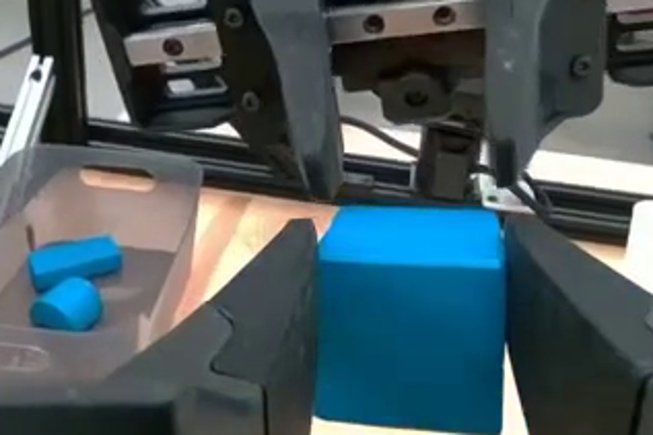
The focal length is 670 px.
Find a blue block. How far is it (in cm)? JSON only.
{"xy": [410, 260], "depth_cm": 10.5}
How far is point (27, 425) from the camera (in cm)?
3.5
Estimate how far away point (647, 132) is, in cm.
298.9
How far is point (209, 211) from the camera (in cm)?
58.5
